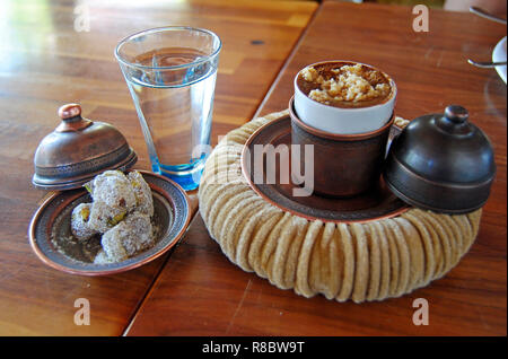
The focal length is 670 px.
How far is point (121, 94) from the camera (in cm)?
60.4
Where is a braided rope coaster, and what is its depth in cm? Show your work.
Position in the image: (324, 242)
Edges: (200, 203), (450, 269)
Size in pixels = √((450 − 200)² + (269 − 203)²) = 259 px
Physical size ≈ 15.0 cm
Distance from the camera = focal length × physical size ÷ size in pixels = 670 × 15.0 ÷ 259 = 38.8 cm
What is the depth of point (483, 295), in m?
0.397
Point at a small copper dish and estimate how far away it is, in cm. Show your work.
Position in the image: (82, 255)
Edges: (31, 244), (190, 212)
Size in pixels = √((190 − 31)² + (244 − 212)²) = 162 px
Physical size ≈ 10.3 cm
Distance from the camera = focal length × physical size ÷ size in pixels = 670 × 10.3 ÷ 162 = 42.6 cm
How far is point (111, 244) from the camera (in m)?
0.408
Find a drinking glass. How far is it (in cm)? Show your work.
Position in the image: (173, 96)
Edges: (165, 27), (184, 189)
Size in pixels = √((184 − 165)² + (189 − 27)²) = 163 px
Physical size ≈ 11.6 cm
Distance from the camera = focal length × physical size ÷ size in pixels = 670 × 11.6 ÷ 163 = 47.7 cm
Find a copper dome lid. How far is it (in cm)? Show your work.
Position in the image: (441, 163)
Edges: (386, 160), (495, 166)
Size in pixels = √((495 − 386)² + (166 − 160)²) = 109 px
Physical size ≈ 6.2 cm
Distance from the camera = focal length × physical size ÷ size in pixels = 670 × 6.2 ÷ 109 = 38.1 cm
